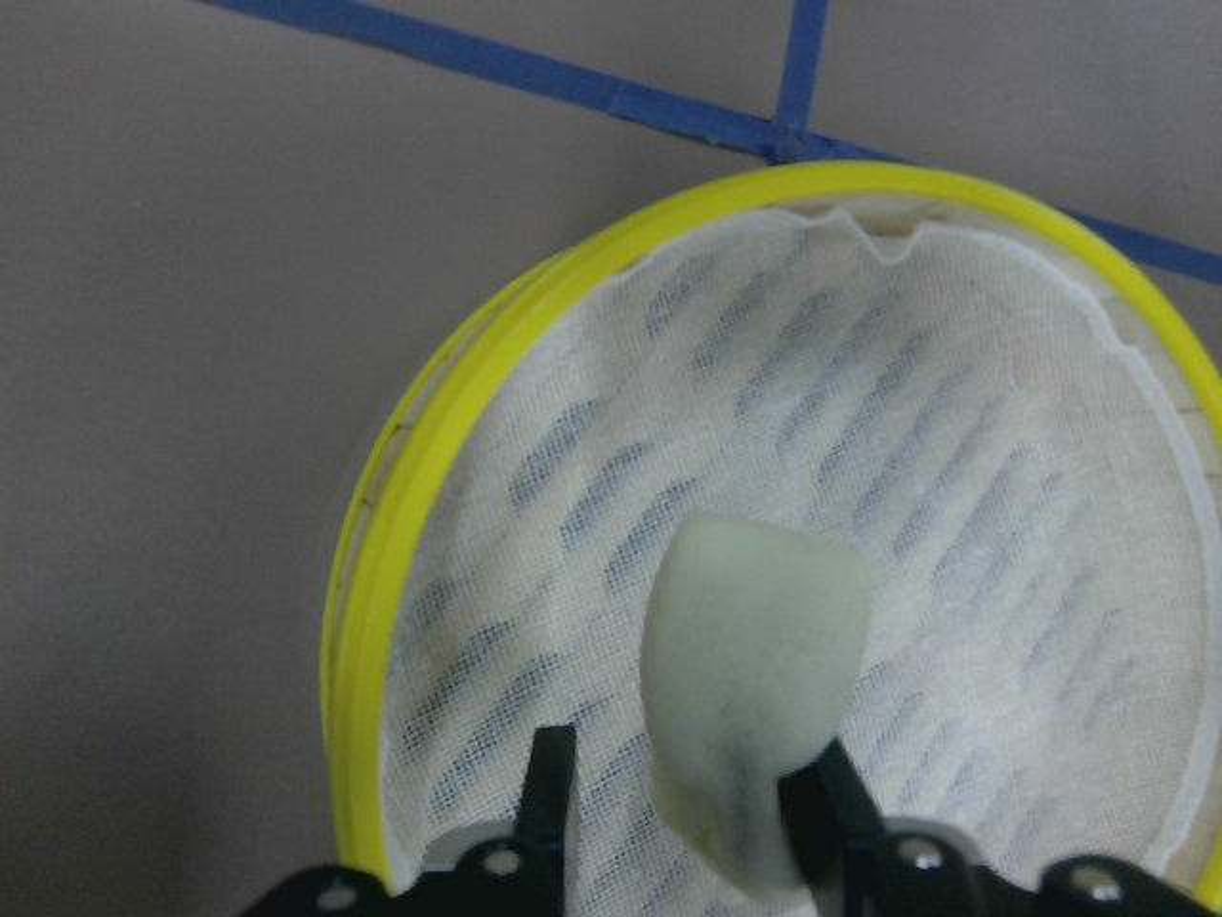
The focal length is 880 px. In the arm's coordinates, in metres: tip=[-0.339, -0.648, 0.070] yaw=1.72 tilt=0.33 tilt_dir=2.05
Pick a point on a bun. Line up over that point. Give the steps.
Bun: pixel (755, 650)
Going straight down, the gripper lands at: (684, 778)
Offset right in the image ≈ 0.010 m
Offset up in the image ≈ 0.024 m
Image right, in the arm's axes = (cos(yaw), sin(yaw)) = (cos(1.72), sin(1.72)) = (-0.149, 0.989)
Image up, in the arm's axes = (-sin(yaw), cos(yaw)) = (-0.989, -0.149)
Move = offset right · image right + offset up · image up = 0.010 · (-0.149, 0.989) + 0.024 · (-0.989, -0.149) = (-0.025, 0.006) m
New position = tip + move = (-0.339, -0.648) + (-0.025, 0.006) = (-0.364, -0.642) m
Distance to move = √((-0.025)² + 0.006²) = 0.026 m
Lined up to begin with (within 0.02 m)? 0.026 ≥ 0.02, so no
